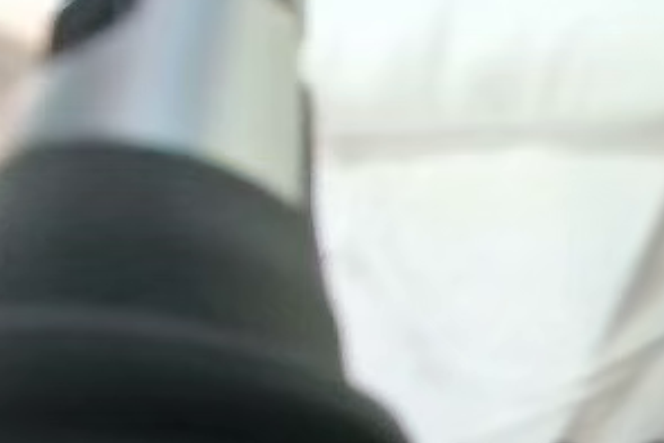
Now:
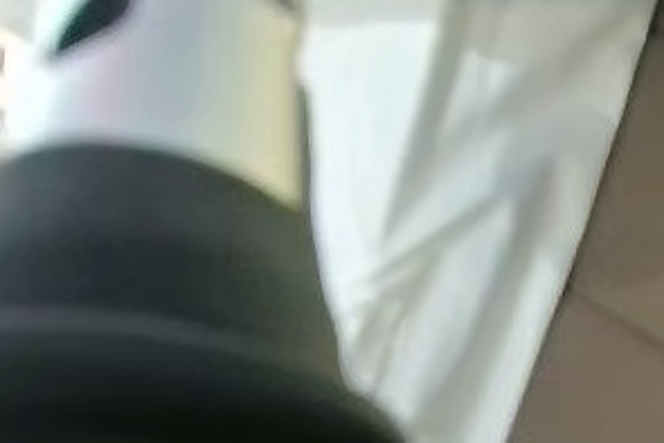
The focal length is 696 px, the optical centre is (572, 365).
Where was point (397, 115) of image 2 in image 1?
[632, 238]
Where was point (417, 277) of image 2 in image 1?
[628, 381]
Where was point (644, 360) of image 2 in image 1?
out of view
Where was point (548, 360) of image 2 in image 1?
out of view
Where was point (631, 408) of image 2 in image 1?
out of view
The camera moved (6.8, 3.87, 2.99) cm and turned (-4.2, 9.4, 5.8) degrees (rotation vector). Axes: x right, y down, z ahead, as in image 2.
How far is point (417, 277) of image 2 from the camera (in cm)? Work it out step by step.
Match in image 1: (628, 381)
Lens distortion: small
Corrected for the turn = (628, 381) rotated by (4.2, -9.4, -5.8) degrees = (512, 330)
Parallax in x = 512 - 417 = 95 px
Pixels from centre = 512 - 572 = -60 px
Depth = (focal length · move right - pixels from centre · move ahead) / parallax = (696 · 6.8 - (-60) · 2.99) / 95 = (4732.8 - (-179.4)) / 95 = 4912.2 / 95 = 51.7 cm
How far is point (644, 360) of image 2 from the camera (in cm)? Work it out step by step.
Match in image 1: out of view, so can't triangulate
Depth by eye ≈ 53.8 cm
